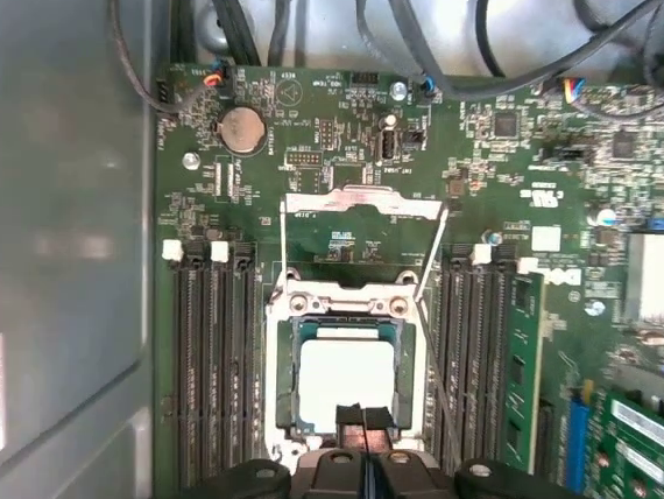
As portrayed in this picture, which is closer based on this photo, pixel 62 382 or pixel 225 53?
pixel 62 382

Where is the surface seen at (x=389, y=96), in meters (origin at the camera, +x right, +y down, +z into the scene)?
(0.027, -0.073, 0.219)

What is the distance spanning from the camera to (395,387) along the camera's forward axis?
8.72 inches

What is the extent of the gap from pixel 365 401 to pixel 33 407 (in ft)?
0.440

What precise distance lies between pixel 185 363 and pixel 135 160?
0.096 metres

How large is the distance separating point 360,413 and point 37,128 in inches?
5.08

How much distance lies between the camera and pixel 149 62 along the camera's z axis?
0.208 m

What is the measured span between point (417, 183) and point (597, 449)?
5.89 inches

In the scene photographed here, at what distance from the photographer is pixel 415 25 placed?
16.1cm

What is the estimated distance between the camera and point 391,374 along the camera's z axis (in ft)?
0.711

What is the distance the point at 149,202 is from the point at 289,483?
152mm

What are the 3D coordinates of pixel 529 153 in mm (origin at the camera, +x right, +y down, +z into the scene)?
(96, -47, 222)

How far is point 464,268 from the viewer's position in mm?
216

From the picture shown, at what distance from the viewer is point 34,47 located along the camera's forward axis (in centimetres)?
12.7

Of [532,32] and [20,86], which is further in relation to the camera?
[532,32]

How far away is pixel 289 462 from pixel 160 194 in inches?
5.60

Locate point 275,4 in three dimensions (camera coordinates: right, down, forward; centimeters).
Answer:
(-2.9, -12.4, 23.1)

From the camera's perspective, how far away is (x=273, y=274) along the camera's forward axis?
222mm

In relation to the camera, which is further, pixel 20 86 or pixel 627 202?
pixel 627 202

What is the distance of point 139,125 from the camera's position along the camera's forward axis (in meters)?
0.203

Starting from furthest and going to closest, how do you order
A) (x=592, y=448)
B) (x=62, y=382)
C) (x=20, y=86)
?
1. (x=592, y=448)
2. (x=62, y=382)
3. (x=20, y=86)

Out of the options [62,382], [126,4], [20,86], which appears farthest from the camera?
[126,4]

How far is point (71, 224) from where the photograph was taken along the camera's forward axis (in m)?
0.151
